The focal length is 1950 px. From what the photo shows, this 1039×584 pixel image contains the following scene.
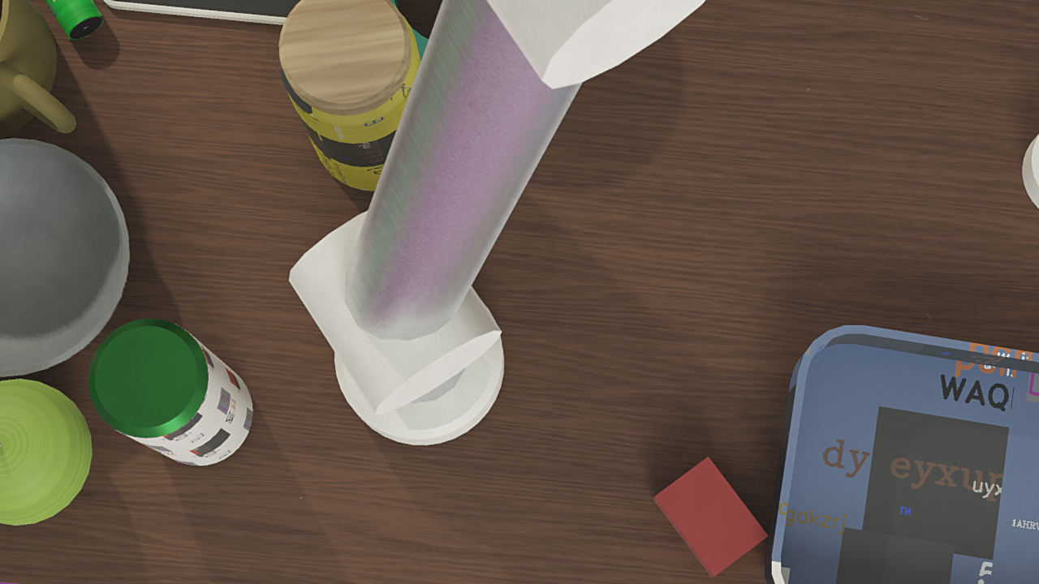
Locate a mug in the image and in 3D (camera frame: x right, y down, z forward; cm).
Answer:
(25, 65), at (-24.6, -11.3, 97.1)

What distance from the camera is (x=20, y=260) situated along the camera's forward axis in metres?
1.00

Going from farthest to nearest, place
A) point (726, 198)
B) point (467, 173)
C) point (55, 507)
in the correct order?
point (726, 198) > point (55, 507) > point (467, 173)

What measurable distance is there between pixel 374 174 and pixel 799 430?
0.809 feet

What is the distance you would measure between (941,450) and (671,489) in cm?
13.8

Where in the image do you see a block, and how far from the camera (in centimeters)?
(710,517), 95.0 centimeters

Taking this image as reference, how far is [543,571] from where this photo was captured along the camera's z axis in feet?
3.17

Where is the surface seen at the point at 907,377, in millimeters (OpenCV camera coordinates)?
(194, 43, 978)

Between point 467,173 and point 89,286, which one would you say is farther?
point 89,286

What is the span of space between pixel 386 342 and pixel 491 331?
4.4 cm

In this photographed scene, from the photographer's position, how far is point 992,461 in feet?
3.18

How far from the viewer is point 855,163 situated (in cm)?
100.2

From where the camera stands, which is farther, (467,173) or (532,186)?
(532,186)

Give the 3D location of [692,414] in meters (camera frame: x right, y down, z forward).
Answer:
(0.087, 0.062, 0.980)

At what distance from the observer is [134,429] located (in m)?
0.85

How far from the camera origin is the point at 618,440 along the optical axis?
978 millimetres

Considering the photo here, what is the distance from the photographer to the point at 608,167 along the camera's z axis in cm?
100.4

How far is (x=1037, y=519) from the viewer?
3.161 feet

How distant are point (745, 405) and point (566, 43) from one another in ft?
1.69
